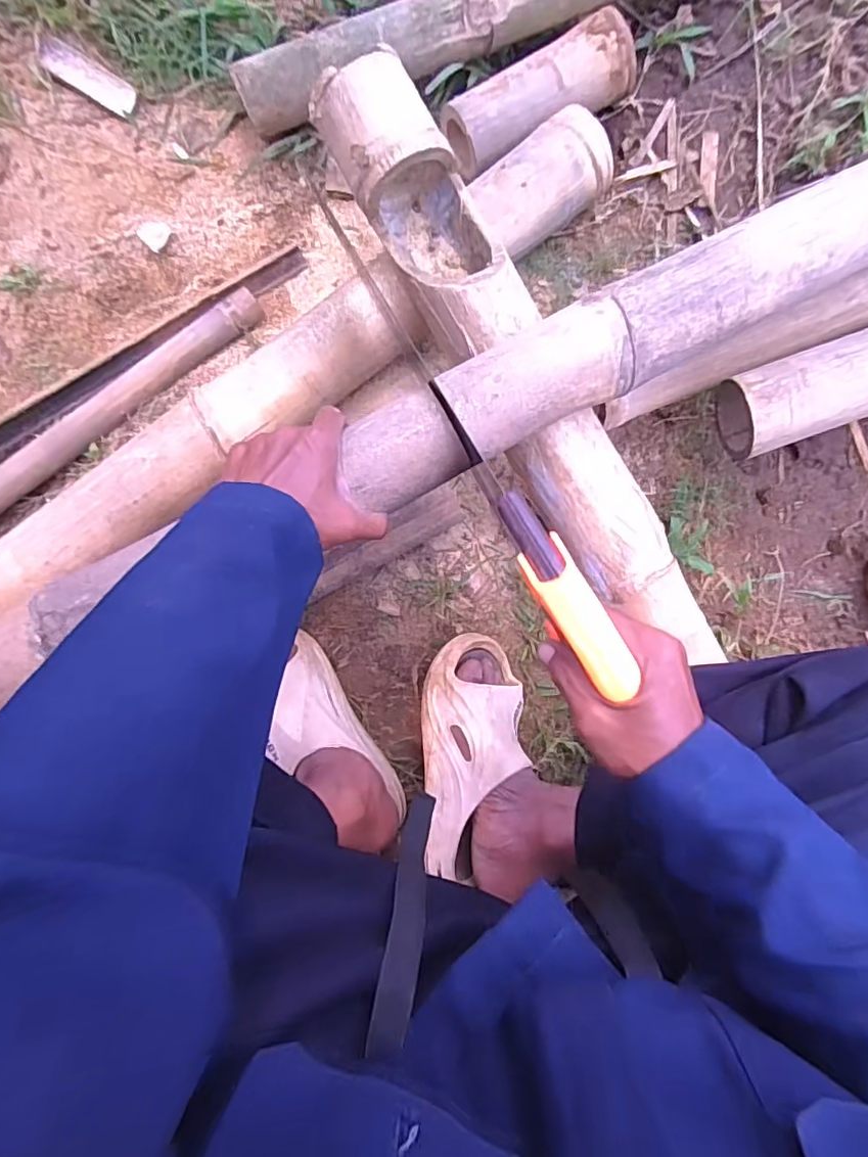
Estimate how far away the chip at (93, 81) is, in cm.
60.8
